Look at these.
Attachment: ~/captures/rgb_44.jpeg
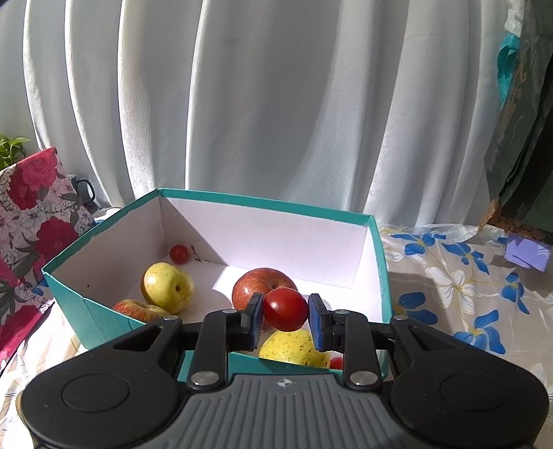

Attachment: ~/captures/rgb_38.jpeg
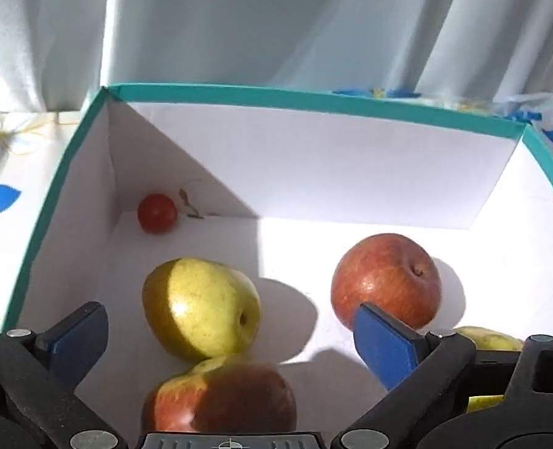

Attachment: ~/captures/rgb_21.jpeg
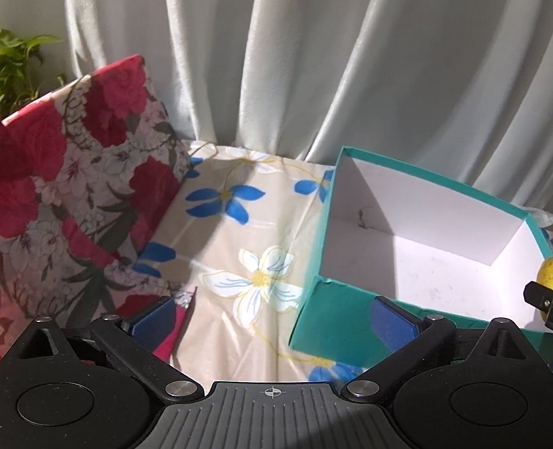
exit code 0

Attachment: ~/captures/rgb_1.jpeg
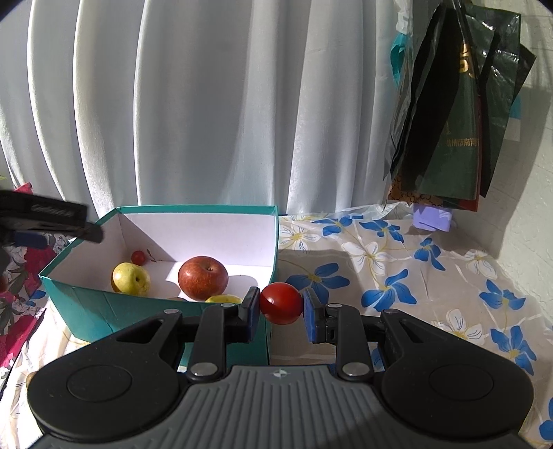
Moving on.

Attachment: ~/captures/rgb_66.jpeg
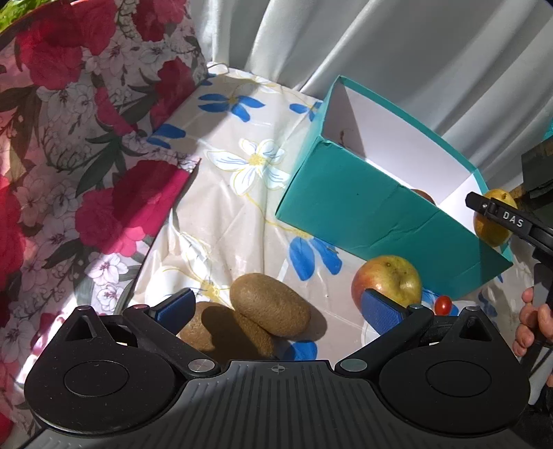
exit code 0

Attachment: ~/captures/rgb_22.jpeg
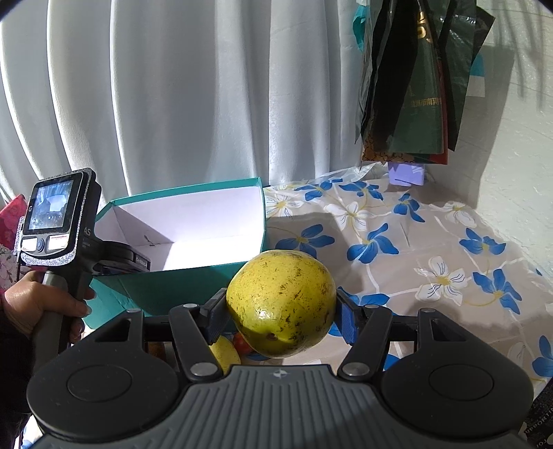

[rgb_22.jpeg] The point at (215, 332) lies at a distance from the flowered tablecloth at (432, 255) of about 15.4 in.
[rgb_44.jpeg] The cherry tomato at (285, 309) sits 4.7 in from the camera.
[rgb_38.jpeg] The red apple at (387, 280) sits 9.8 in from the camera.
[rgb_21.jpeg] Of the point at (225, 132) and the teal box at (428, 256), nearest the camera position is the teal box at (428, 256).
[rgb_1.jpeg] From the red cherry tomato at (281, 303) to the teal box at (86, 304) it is 9.2 in.
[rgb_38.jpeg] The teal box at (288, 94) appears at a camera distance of 10.4 in.
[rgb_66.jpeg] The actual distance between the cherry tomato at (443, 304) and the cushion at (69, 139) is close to 18.0 in.
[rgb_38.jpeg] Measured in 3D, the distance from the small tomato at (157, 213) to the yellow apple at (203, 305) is 4.2 in.
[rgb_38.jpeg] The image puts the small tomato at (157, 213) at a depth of 12.0 in.
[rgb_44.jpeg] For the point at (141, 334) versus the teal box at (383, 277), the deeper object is the teal box at (383, 277).
